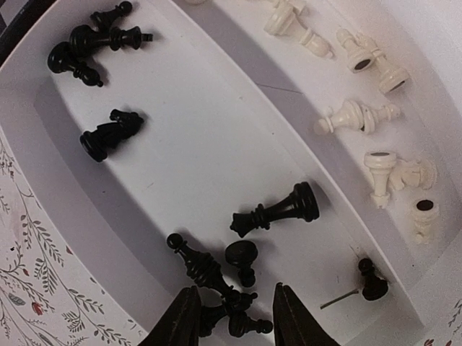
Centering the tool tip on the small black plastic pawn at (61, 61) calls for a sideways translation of 0.09 m left.
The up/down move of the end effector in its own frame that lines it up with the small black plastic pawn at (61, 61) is 0.10 m up.
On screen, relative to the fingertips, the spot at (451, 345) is lower.
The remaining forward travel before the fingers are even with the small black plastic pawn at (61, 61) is 0.06 m.
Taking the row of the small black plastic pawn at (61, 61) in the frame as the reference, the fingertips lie below it.
